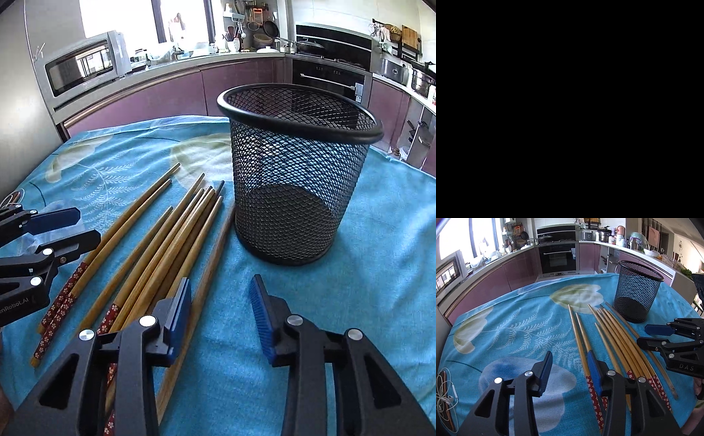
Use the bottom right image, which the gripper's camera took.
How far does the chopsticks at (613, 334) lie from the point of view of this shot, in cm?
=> 15.9 centimetres
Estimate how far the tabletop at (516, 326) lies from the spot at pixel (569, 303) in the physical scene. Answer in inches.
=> 4.6 inches
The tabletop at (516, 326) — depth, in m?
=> 0.181 metres
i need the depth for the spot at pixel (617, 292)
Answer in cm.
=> 18.5 centimetres
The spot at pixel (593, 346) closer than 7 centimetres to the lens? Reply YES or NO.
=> NO
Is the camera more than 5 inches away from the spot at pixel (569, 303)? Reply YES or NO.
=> YES
